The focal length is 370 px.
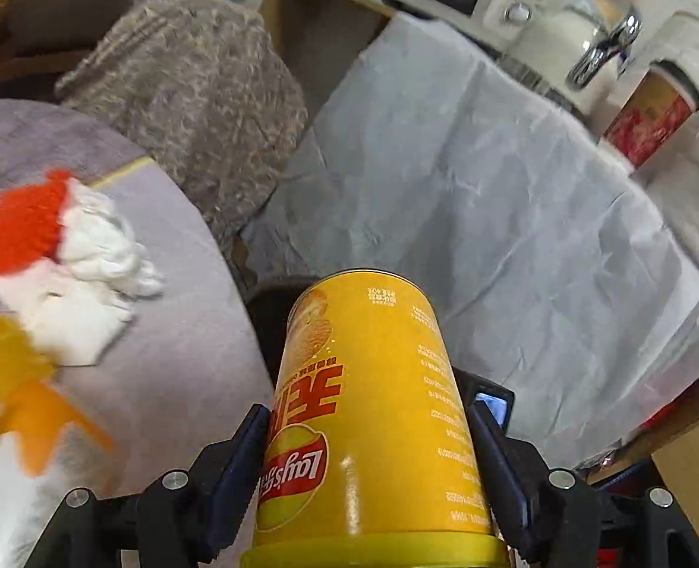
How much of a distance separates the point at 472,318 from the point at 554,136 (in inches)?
10.68

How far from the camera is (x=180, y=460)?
0.516 ft

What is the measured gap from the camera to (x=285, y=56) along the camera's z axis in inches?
43.42

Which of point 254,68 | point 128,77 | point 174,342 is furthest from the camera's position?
point 254,68

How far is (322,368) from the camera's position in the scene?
0.09 m

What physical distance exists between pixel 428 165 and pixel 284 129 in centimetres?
49.0

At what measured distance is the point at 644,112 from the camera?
0.31m

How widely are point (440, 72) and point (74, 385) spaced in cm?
59.8

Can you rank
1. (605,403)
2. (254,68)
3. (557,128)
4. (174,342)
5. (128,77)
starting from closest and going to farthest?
(174,342), (605,403), (557,128), (128,77), (254,68)

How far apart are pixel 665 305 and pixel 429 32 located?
1.796 ft

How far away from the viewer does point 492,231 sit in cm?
45.0

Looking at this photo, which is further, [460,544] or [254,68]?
[254,68]

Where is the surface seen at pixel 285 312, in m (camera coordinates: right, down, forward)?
(-0.094, 0.041, 0.533)

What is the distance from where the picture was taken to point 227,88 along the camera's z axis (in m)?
0.67

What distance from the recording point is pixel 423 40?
1.683 ft

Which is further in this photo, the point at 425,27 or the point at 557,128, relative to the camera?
the point at 425,27

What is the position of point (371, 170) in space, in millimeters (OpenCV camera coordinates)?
(34, -189, 588)

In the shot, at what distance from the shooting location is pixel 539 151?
0.41 metres

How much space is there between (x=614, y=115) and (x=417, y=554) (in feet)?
1.88

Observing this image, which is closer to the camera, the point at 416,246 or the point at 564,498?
the point at 564,498

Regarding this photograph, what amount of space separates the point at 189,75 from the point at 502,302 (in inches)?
27.45

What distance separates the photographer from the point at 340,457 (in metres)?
0.07

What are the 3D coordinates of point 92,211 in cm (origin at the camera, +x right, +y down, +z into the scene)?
(-14.5, -4.4, 16.6)
